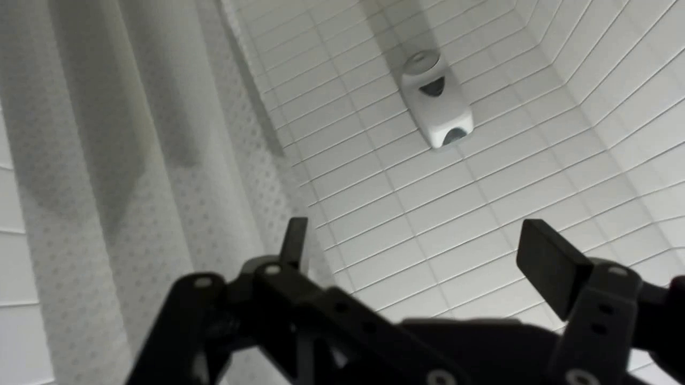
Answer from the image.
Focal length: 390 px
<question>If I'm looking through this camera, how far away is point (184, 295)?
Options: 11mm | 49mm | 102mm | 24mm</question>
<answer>102mm</answer>
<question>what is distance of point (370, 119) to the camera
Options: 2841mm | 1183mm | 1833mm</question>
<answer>1183mm</answer>
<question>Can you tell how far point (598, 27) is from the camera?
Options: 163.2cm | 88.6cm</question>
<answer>88.6cm</answer>
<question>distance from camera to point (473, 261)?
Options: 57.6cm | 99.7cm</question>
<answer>99.7cm</answer>
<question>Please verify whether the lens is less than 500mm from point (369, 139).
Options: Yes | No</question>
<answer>No</answer>
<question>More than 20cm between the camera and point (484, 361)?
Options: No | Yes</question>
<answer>No</answer>
